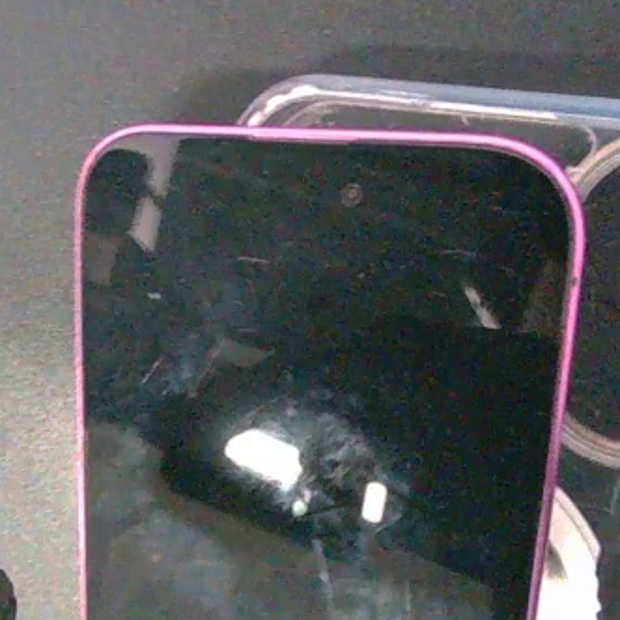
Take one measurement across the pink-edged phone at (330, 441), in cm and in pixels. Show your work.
True size ≈ 6.7 cm
Endpoints: (79, 439), (557, 444)
Apparent size = √((557 - 79)² + (444 - 439)²) = 478 px
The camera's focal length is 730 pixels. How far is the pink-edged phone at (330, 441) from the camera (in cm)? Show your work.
Distance from the camera = focal length × true size / apparent size = 730 × 6.7 / 478 = 10.2 cm
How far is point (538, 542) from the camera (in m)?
0.09
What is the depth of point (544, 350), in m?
0.09
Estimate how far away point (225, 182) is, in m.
0.10
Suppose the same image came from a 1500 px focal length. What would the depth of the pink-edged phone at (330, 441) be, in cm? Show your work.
Distance from the camera = focal length × true size / apparent size = 1500 × 6.7 / 478 = 21.0 cm
